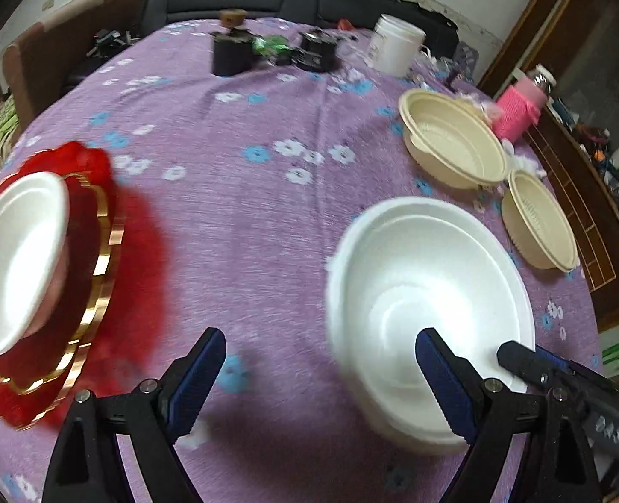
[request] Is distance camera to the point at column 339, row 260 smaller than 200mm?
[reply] yes
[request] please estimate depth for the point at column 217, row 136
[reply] 215mm
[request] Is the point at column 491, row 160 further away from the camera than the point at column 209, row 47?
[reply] no
